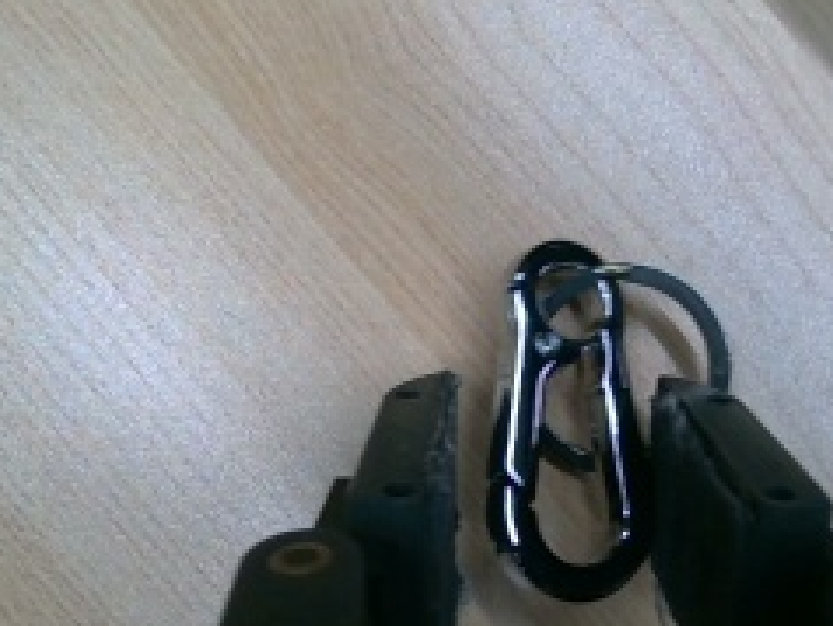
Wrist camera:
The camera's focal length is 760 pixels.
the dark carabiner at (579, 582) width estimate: 17 millimetres
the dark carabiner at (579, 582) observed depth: 92 millimetres
